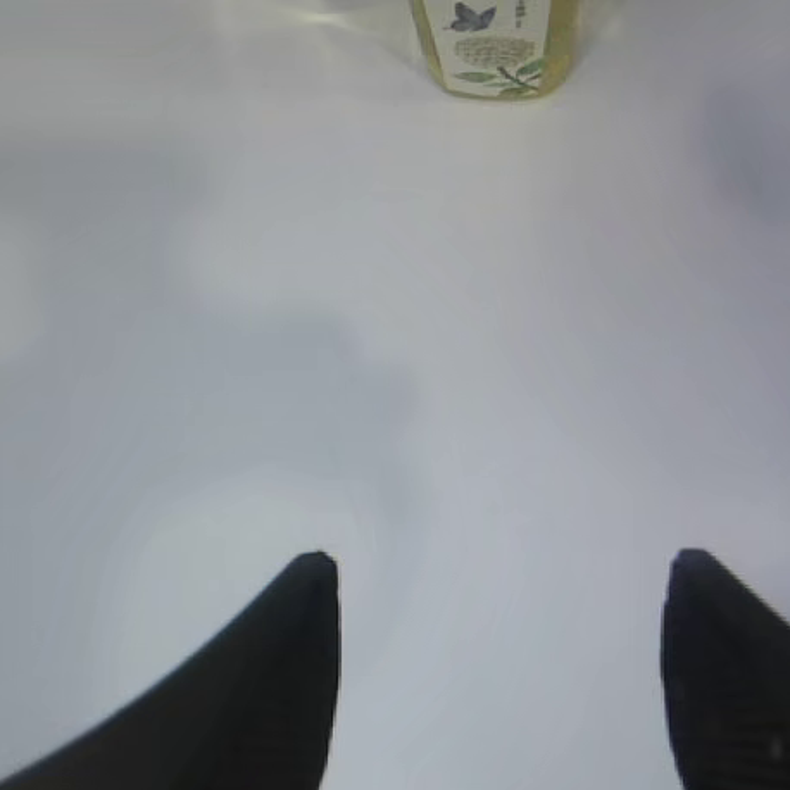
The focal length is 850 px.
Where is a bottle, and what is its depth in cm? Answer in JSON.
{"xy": [504, 50], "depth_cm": 30.3}
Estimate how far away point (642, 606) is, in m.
0.34
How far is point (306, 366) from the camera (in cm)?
35.1
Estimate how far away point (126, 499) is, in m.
0.35
